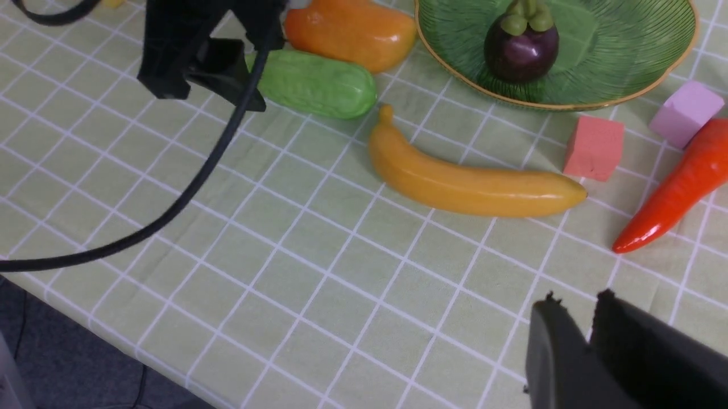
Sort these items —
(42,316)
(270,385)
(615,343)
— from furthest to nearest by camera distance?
(42,316), (270,385), (615,343)

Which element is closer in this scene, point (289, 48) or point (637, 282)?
point (637, 282)

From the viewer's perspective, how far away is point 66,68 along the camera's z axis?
52.0cm

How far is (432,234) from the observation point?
0.420 m

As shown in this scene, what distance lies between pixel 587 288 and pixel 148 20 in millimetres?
345

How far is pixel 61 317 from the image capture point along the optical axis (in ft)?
3.936

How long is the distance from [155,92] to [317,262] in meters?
0.181

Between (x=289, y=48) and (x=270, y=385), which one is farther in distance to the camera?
(x=289, y=48)

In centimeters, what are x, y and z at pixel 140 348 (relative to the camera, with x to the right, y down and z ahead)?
(-17.7, 10.2, 39.1)

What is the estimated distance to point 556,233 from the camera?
41.5 cm

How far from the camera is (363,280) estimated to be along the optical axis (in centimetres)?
40.5

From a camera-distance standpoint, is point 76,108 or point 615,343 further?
point 76,108

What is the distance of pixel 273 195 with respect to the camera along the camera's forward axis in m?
0.443

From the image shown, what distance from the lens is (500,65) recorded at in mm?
450

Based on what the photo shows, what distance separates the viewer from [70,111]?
1.623 feet

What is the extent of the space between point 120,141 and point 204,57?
0.227m

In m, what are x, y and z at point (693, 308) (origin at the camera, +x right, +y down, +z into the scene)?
(0.235, 0.070, 0.383)

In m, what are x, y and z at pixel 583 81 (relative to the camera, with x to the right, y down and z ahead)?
(0.193, -0.123, 0.480)

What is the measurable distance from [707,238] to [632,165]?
8.1cm

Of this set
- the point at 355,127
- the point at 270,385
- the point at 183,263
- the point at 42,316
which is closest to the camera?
the point at 270,385

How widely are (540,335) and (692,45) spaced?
45.4 cm

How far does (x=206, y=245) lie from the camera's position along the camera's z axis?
425mm

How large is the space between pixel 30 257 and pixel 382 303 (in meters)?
0.293
